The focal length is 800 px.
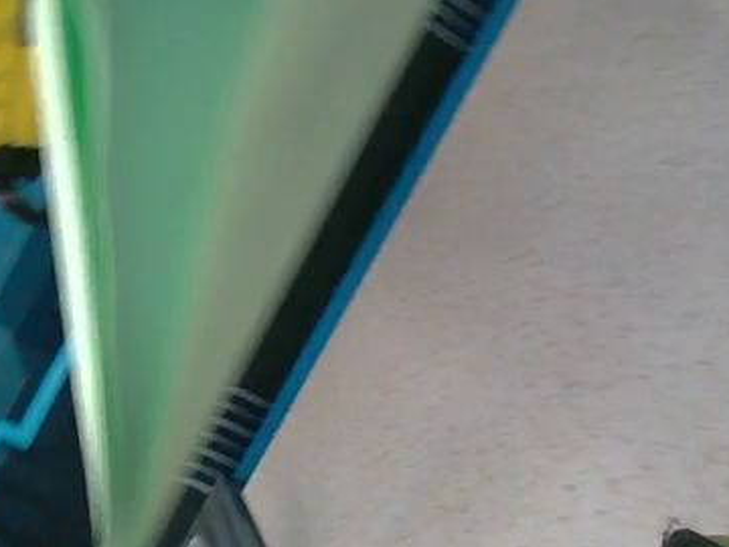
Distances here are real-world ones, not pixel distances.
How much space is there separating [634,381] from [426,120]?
49.1 cm

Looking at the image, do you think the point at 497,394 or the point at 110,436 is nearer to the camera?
the point at 110,436

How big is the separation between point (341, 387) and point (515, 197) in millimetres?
225

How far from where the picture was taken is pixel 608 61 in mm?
594

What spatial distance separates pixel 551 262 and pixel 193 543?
0.498 metres

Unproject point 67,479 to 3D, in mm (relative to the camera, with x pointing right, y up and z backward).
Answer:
(-303, -211, -778)

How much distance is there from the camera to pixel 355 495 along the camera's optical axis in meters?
0.591

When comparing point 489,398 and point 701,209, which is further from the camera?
point 489,398

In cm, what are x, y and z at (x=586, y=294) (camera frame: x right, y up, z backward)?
(12.9, -1.3, -48.7)

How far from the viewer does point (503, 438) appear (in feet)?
1.586

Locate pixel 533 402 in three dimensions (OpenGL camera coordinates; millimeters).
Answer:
(97, -75, -477)

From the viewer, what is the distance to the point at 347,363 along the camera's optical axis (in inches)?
28.15

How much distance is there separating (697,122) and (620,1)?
0.184 meters

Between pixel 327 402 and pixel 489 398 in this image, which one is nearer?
pixel 489 398

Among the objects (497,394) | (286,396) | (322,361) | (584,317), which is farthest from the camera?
(286,396)

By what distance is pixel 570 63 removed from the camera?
63.9cm

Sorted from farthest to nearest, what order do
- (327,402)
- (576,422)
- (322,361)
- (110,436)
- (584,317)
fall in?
1. (322,361)
2. (327,402)
3. (584,317)
4. (576,422)
5. (110,436)

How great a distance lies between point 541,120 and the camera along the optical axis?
63.4cm

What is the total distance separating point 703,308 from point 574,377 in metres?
0.082

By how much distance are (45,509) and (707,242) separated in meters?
0.661

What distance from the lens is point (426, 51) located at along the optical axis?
844 mm

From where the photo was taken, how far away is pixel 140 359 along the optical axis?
95 millimetres

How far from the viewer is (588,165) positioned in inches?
21.68
